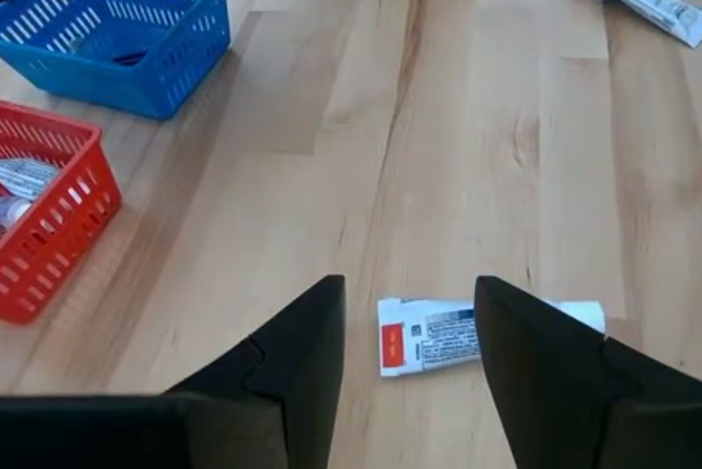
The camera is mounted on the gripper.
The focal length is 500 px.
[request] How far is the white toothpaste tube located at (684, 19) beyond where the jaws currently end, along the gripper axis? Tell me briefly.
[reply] Estimated 27.3 centimeters.
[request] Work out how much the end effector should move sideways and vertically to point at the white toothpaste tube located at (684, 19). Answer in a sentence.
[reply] Move the gripper 20.8 centimeters right and 6.6 centimeters up.
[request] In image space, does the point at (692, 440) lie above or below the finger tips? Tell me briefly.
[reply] The point at (692, 440) appears below the finger tips in the image.
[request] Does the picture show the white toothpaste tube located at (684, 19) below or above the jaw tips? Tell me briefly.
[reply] The white toothpaste tube located at (684, 19) appears above the jaw tips in the picture.
